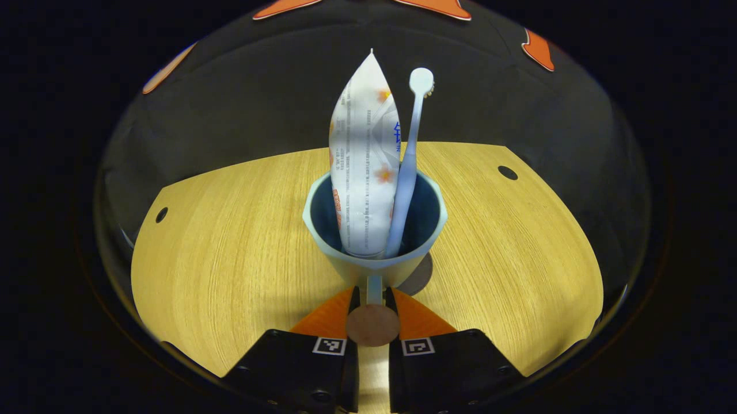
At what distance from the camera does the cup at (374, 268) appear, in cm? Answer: 9.3 centimeters or so.
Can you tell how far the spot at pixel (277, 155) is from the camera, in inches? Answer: The depth is 13.5 inches.
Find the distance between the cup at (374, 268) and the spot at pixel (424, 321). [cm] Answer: About 4.6 centimeters, straight-line.
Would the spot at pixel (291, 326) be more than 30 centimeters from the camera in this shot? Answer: no
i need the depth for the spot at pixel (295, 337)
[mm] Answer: It's 60 millimeters away.
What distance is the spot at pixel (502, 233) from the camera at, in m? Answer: Somewhere near 0.212 meters.
